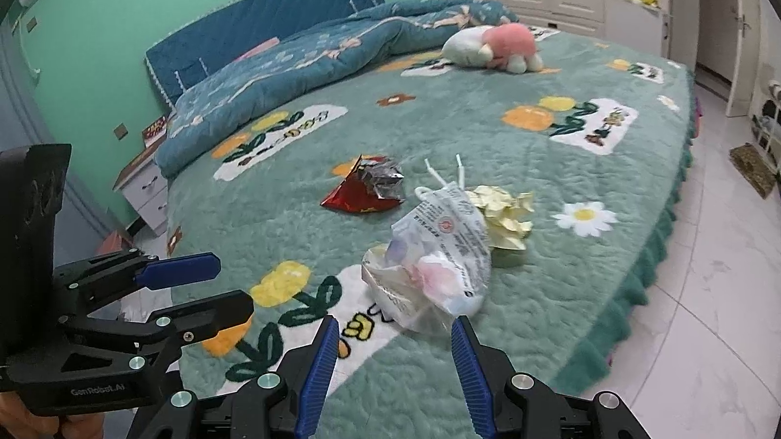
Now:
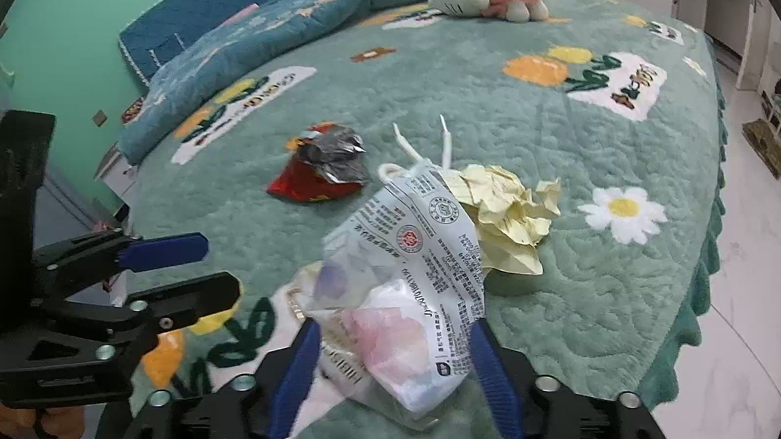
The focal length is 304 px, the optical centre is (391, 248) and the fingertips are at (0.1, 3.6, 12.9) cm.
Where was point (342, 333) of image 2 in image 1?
[404, 281]
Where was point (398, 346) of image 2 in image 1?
[441, 282]
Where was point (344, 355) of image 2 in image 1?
[401, 300]
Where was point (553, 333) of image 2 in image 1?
[534, 286]
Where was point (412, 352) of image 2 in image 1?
[449, 285]
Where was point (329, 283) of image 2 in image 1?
[395, 251]
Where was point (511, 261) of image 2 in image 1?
[505, 241]
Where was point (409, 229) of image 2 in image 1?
[445, 218]
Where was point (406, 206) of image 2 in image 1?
[445, 205]
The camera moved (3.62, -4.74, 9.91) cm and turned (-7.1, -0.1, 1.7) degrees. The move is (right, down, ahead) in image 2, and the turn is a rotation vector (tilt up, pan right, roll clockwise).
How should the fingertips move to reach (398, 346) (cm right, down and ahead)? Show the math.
Same point in image 1: (441, 282)
Lens distortion: small
Without the rotation = (441, 282) rotated by (7.1, 0.1, -1.7) degrees = (442, 243)
Parallax in y = 243 − 346 = -103 px
Pixels from centre = 243 − 248 = -5 px
Depth = (focal length × move down − pixels from centre × move ahead) / parallax = (304 × (-4.74) − (-5) × 9.91) / (-103) = (-1440.96 − (-49.55)) / (-103) = -1391.41 / (-103) = 13.5 cm
Right of the camera = (x − centre x) × depth / focal length = (398 − 391) × 13.5 / 304 = 0.3 cm
Down from the camera = (y − centre y) × depth / focal length = (346 − 248) × 13.5 / 304 = 4.4 cm
Offset = (right, down, depth) − fingertips = (0.3, 4.4, 13.5) − (0.1, 3.6, 12.9) = (0.2, 0.8, 0.6) cm
Between the fingers? yes
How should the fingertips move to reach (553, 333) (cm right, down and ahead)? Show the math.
Same point in image 1: (534, 286)
Lens distortion: too large to triangulate
Estimated depth ≈ 14.6 cm
Right of the camera ≈ 9.0 cm
Down from the camera ≈ 4.7 cm
Offset = (right, down, depth) − fingertips = (9.0, 4.7, 14.6) − (0.1, 3.6, 12.9) = (8.9, 1.1, 1.7) cm
Between the fingers? no
